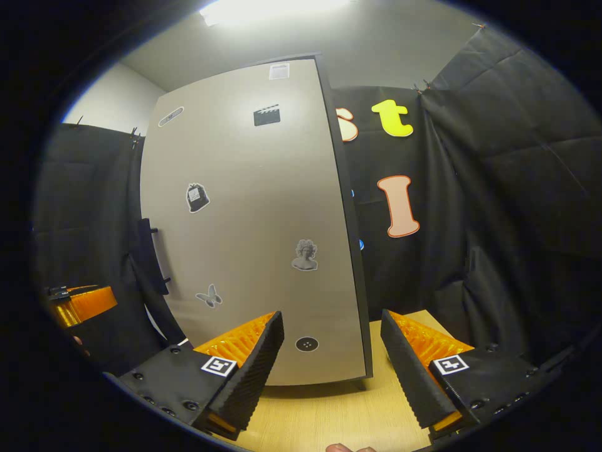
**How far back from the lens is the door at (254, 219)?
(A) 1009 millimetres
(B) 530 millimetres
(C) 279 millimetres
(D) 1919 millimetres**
(C)

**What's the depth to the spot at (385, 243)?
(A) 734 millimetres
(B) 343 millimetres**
(A)

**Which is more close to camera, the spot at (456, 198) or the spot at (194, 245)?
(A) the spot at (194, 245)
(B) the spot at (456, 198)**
(A)

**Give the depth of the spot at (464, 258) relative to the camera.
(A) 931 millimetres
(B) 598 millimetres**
(B)

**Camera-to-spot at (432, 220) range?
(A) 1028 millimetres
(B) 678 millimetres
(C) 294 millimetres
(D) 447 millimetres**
(B)

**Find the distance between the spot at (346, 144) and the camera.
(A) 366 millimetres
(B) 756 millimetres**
(B)

